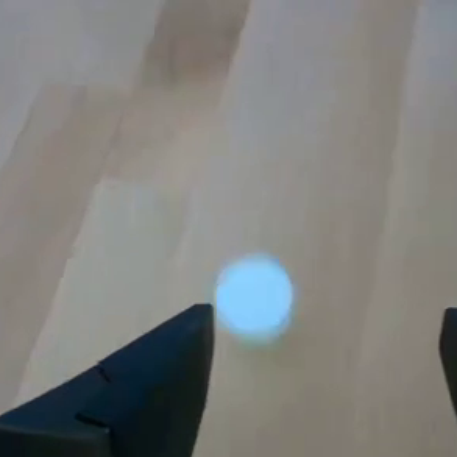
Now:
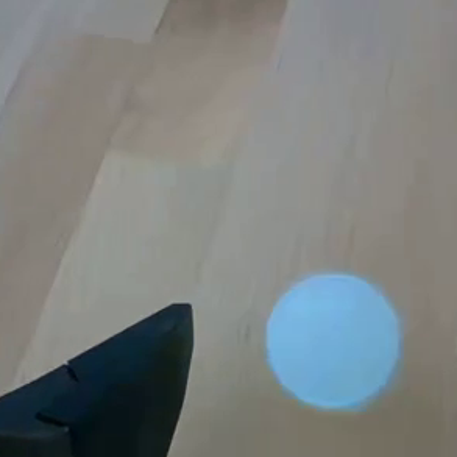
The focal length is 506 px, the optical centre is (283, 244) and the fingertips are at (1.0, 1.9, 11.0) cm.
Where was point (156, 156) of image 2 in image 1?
[136, 185]
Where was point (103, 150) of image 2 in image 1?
[95, 179]
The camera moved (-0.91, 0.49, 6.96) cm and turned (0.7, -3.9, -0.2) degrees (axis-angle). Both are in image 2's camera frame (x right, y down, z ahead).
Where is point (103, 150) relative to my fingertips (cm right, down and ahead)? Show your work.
Match in image 1: (95, 179)
Lens distortion: small
Without the rotation = (95, 179) rotated by (-0.7, 3.9, 0.2) degrees = (134, 186)
Disparity in y = 186 - 150 = 36 px
Pixels from centre = 186 - 244 = -58 px
Depth = (focal length * move down - pixels from centre * move ahead) / disparity = (506 * 0.49 - (-58) * 6.96) / 36 = (247.94 - (-403.68)) / 36 = 651.62 / 36 = 18.1 cm
Right of the camera = (x - centre x) * depth / focal length = (103 - 283) * 18.1 / 506 = -6.4 cm
Down from the camera = (y - centre y) * depth / focal length = (150 - 244) * 18.1 / 506 = -3.4 cm
From the fingertips = (right, down, depth) - fingertips = (-6.4, -3.4, 18.1) - (1.0, 1.9, 11.0) = (-7.4, -5.3, 7.1) cm
Would the fingertips close on that exact spot? no
